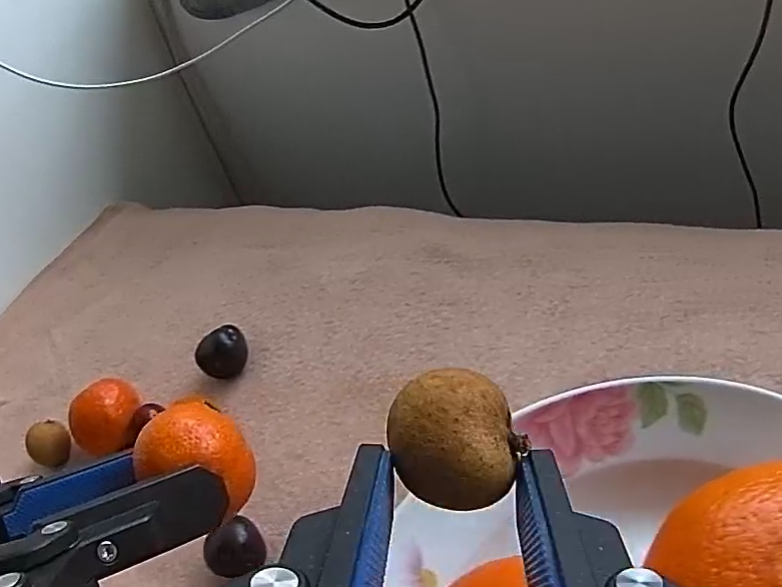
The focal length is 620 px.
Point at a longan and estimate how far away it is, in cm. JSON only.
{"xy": [452, 438], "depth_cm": 11.6}
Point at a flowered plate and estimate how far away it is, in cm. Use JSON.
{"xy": [655, 414], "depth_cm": 20.0}
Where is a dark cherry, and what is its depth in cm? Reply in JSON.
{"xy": [234, 544], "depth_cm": 20.9}
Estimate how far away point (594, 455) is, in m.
0.201
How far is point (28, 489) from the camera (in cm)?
15.1
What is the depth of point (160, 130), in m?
0.537
